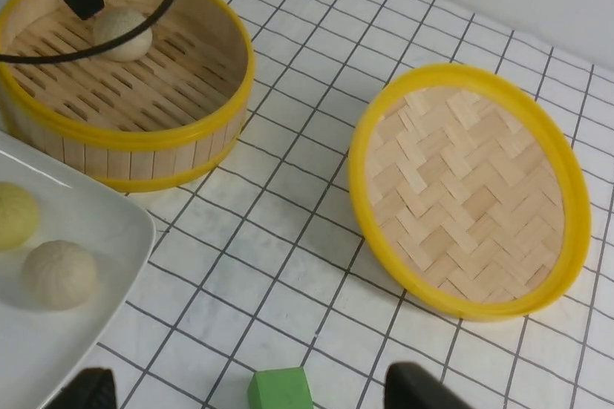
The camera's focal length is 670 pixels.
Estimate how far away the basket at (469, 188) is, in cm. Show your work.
Actual size: about 22.2 cm
Edges: (408, 73), (528, 313)
Size in pixels = sqrt((528 - 408)^2 + (313 - 73)^2) = 268 px
Distance from the camera = focal length * actual size / size in pixels = 670 * 22.2 / 268 = 55.5 cm
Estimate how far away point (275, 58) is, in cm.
70.3
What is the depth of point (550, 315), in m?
0.558
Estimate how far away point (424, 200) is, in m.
0.571
